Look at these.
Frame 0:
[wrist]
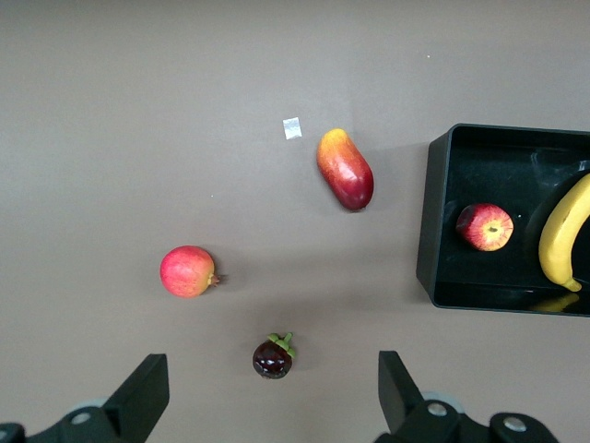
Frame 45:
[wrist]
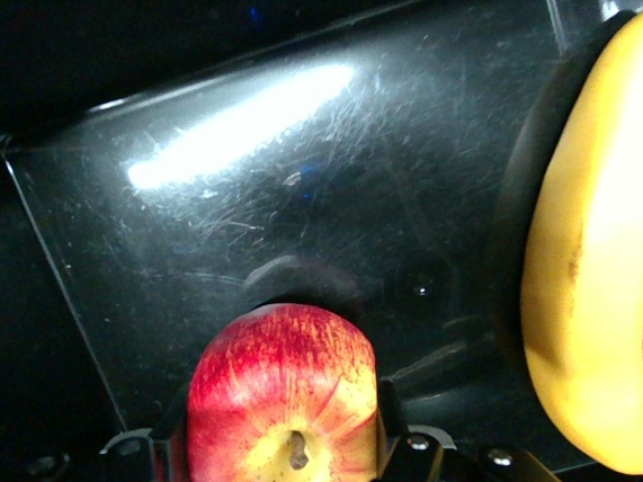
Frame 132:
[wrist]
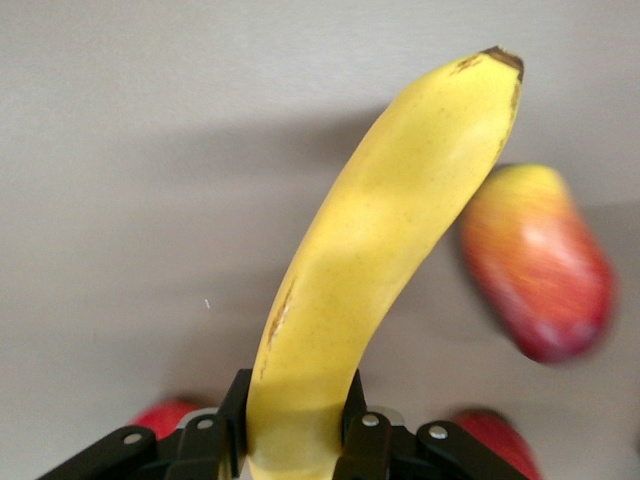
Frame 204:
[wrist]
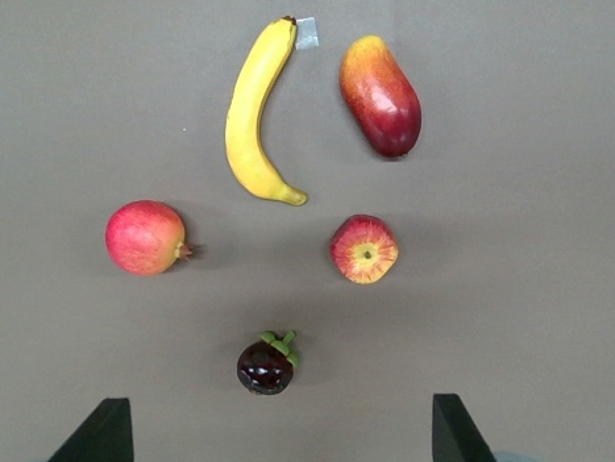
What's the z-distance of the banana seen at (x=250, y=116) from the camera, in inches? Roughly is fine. It's roughly 20 inches from the lens.
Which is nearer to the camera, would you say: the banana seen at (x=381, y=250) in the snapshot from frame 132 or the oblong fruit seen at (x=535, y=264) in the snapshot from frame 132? I'd say the banana.
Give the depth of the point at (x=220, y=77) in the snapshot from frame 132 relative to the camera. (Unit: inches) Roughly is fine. Depth: 8 inches.
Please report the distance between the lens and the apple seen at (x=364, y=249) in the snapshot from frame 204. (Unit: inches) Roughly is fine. It's about 20 inches away.
